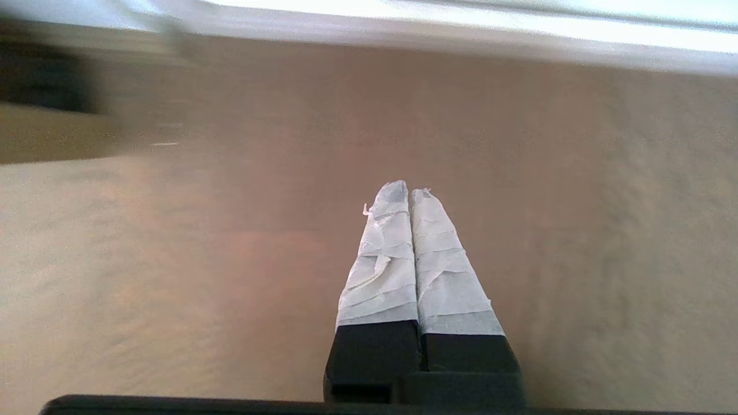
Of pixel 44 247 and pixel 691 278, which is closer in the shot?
pixel 44 247

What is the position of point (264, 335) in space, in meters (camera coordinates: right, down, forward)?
(-0.136, 0.161, 0.496)

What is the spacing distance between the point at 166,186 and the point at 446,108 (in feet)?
1.17

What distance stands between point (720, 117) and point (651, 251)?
8.59 inches

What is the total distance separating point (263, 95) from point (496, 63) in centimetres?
29.5

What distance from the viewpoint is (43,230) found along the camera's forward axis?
43.3 centimetres

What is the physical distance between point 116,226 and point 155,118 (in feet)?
0.45

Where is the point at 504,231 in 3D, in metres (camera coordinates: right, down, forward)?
(0.189, 0.027, 0.526)

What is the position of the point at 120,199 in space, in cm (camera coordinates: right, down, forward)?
(-29.0, -1.6, 44.0)

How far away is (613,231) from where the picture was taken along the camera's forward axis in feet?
1.82

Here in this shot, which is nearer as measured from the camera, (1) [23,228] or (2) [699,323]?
(1) [23,228]

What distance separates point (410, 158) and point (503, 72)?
0.540 ft

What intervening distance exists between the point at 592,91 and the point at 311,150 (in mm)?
390

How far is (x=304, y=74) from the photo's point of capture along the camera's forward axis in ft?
1.48

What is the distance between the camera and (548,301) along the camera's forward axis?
0.55m

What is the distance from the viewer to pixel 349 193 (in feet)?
1.58

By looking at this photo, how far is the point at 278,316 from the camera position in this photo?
0.49 meters

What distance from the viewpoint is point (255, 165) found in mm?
459

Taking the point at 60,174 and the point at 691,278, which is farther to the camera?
the point at 691,278

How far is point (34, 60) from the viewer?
38.5 cm

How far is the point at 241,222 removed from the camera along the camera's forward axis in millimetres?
467
